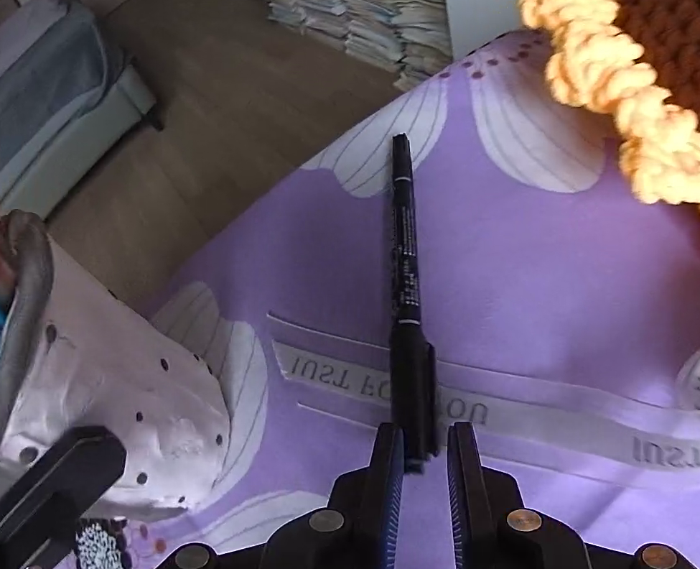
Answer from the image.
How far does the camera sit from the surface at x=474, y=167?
17.5cm.
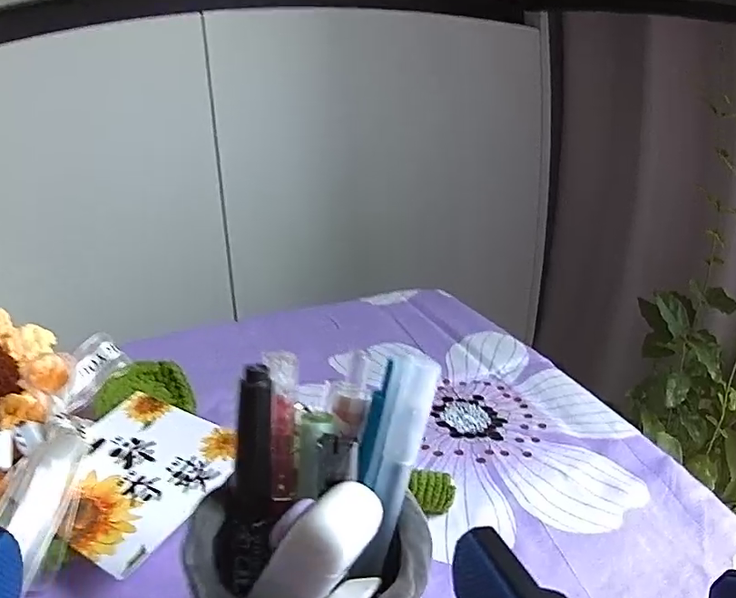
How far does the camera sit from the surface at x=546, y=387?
39.9cm.
